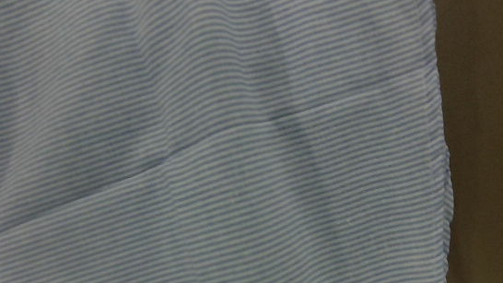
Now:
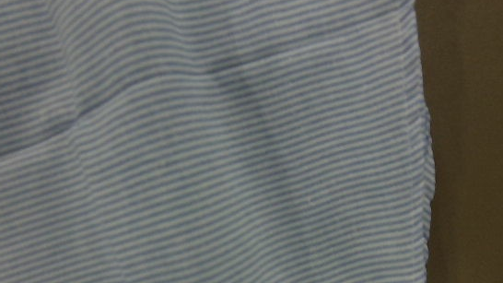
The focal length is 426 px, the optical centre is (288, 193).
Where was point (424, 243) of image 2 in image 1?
[444, 258]
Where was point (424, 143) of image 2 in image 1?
[444, 175]
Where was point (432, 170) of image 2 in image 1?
[451, 198]
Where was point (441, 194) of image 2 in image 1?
[459, 217]
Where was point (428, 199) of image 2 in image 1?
[448, 221]
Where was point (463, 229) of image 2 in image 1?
[478, 246]
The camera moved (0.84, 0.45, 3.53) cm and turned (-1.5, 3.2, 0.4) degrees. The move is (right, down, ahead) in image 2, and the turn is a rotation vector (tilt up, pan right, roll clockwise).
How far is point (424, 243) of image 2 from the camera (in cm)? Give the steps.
Match in image 1: (444, 258)
Lens distortion: small
Without the rotation = (444, 258) rotated by (1.5, -3.2, -0.4) degrees = (417, 245)
Parallax in x = 417 - 424 = -7 px, too small to triangulate
Estimated depth ≈ 15.3 cm
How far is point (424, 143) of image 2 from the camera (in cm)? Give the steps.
Match in image 1: (444, 175)
Lens distortion: small
Without the rotation = (444, 175) rotated by (1.5, -3.2, -0.4) degrees = (418, 163)
Parallax in y = 163 - 143 = 20 px
Pixels from centre = 163 - 193 = -30 px
Depth = (focal length * move down - pixels from centre * move ahead) / parallax = (426 * 0.45 - (-30) * 3.53) / 20 = (191.7 - (-105.9)) / 20 = 297.6 / 20 = 14.9 cm
